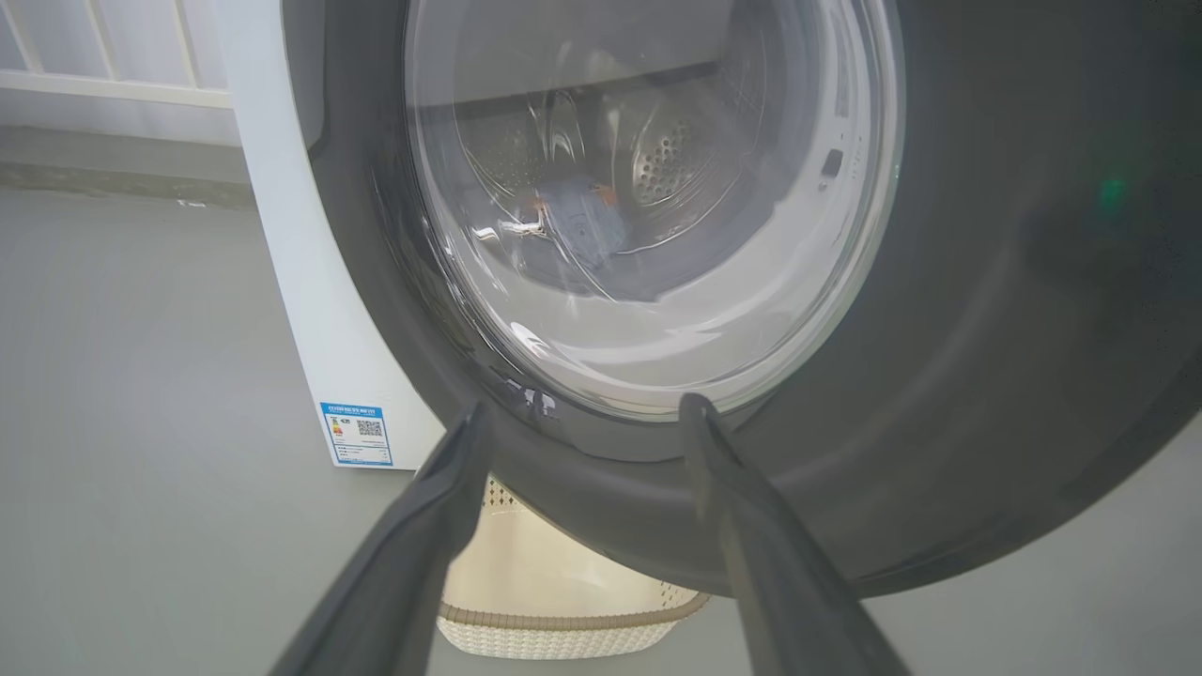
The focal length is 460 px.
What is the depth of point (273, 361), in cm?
69.0
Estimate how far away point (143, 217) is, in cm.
91.4
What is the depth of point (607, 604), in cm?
49.5
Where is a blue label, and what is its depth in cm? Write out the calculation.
Location: (357, 435)
Edges: (330, 440), (386, 428)
Size in the image = √((386 − 330)² + (440 − 428)²) = 57 px
Physical size ≈ 6.9 cm
Distance from the camera = focal length × physical size / size in the image = 460 × 6.9 / 57 = 55.7 cm
